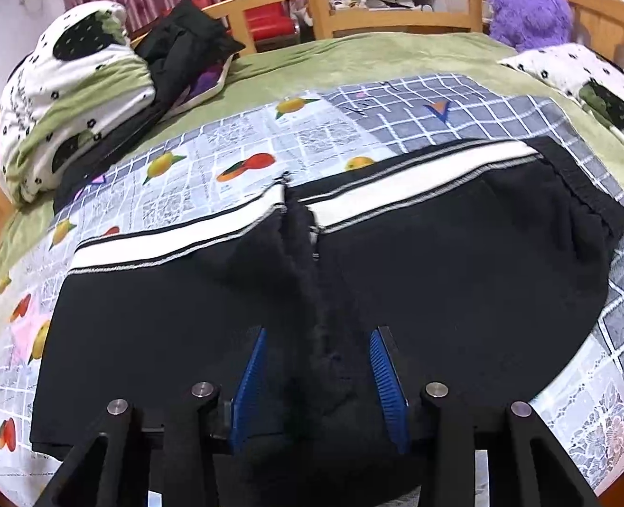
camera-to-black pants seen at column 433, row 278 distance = 21.0 centimetres.
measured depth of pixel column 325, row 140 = 38.6 centimetres.
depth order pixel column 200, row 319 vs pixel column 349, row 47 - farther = Pixel column 349, row 47.
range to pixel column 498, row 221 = 22.2 centimetres.
